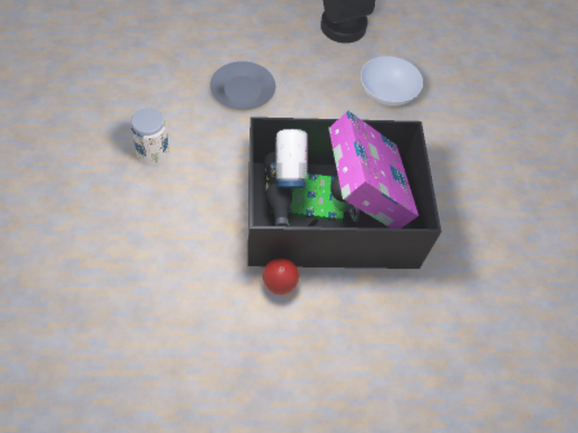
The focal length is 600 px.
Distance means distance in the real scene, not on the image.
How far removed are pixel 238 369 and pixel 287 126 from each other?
56.6 cm

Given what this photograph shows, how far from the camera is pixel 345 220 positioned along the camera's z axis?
146.2cm

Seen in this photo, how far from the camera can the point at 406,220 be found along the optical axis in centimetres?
129.2

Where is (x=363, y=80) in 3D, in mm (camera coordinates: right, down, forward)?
(206, -373, 1678)

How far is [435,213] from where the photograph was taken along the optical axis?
4.239 feet

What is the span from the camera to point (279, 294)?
131.1 centimetres

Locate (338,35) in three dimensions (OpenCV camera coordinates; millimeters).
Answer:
(142, -524, 1768)

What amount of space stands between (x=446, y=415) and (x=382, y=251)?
0.365 metres

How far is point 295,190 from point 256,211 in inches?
4.31

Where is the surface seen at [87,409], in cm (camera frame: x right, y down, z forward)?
(-40.4, 38.6, 117.8)

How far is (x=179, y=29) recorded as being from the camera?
1.773 meters

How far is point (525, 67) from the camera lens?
179.5 centimetres

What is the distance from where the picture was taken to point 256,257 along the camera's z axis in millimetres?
1343

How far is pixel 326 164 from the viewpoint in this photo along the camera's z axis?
5.075 feet

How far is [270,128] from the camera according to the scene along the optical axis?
1.421m

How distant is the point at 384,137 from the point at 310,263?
1.120 feet

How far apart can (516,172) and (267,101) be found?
0.676 metres
